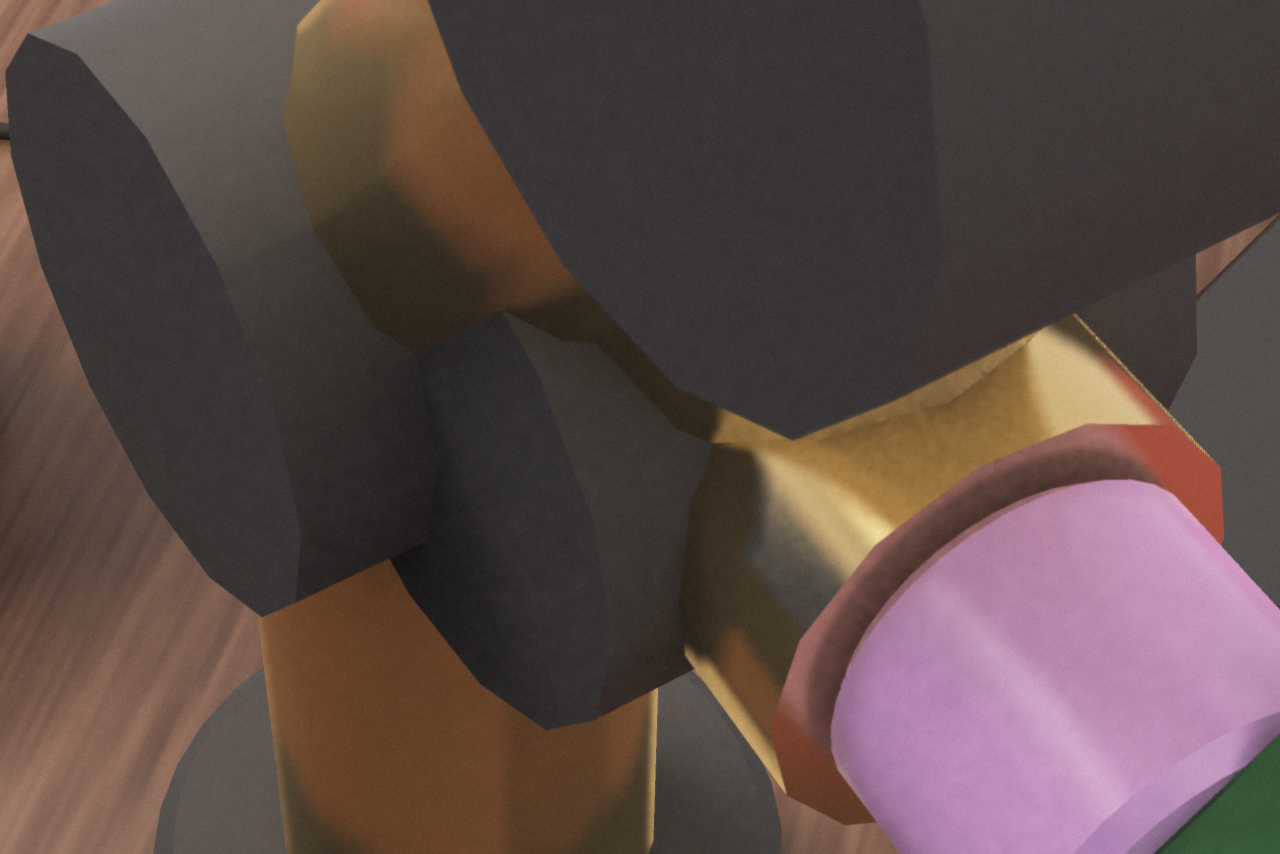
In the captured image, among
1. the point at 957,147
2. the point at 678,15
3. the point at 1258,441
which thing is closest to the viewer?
the point at 957,147

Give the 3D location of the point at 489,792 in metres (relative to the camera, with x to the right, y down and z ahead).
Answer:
(-0.025, 0.060, 0.494)

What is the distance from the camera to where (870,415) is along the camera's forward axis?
0.358 metres

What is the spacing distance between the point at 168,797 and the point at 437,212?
9.43 inches

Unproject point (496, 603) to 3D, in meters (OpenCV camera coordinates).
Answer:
(-0.019, 0.024, 0.411)

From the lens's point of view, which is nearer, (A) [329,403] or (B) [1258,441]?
(A) [329,403]

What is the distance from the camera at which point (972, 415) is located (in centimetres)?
36.0

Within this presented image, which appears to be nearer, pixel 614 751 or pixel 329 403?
pixel 329 403

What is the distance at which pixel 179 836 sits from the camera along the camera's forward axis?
55.6 centimetres

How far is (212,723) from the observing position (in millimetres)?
575

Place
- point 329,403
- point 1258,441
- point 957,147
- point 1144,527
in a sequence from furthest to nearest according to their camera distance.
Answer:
1. point 1258,441
2. point 329,403
3. point 1144,527
4. point 957,147

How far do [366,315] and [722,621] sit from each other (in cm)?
6.3

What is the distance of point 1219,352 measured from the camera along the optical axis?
683 millimetres

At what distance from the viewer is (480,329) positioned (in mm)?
374

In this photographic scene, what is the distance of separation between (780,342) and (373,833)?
10.55 inches

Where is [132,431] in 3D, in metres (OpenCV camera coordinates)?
(-0.076, 0.001, 0.456)

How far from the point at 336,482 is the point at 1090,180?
18.6 centimetres

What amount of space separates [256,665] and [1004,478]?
29.9 centimetres

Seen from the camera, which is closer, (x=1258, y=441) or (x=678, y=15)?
(x=678, y=15)

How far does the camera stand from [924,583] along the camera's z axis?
35.7 cm

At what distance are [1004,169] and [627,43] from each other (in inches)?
1.76

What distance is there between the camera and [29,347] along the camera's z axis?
0.690m

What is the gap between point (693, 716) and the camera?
576mm
